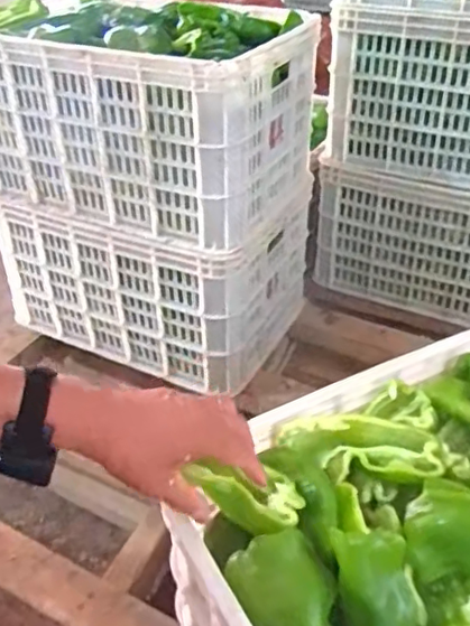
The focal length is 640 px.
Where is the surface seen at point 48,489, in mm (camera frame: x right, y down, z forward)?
(-319, 301, 1127)

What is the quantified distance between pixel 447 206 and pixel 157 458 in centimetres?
82.0

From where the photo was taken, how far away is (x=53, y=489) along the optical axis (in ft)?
3.70

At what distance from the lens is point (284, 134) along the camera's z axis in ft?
3.30

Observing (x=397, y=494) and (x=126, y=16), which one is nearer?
(x=397, y=494)

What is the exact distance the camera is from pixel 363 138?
1.16 meters

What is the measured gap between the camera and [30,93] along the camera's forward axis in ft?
3.17

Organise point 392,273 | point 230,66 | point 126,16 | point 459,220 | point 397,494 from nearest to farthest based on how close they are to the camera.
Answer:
point 397,494 → point 230,66 → point 126,16 → point 459,220 → point 392,273

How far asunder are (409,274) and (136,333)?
1.770ft

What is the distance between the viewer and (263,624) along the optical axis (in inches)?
20.35

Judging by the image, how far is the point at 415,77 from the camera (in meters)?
1.05

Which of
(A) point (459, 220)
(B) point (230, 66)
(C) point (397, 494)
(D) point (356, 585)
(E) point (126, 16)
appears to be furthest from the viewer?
(A) point (459, 220)

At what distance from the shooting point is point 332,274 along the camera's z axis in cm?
136.3

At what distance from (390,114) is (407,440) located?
651mm

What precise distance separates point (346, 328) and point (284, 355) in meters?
0.14

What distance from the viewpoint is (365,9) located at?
1.03 meters

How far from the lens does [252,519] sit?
569 millimetres

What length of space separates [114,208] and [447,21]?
59.7cm

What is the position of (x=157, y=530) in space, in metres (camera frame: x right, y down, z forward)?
(-0.114, 0.318, 0.977)

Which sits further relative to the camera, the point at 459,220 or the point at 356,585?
the point at 459,220

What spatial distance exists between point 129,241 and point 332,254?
490mm

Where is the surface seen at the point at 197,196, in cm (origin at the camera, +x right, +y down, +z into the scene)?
(-5.3, -16.8, 90.7)

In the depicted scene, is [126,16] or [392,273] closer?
[126,16]
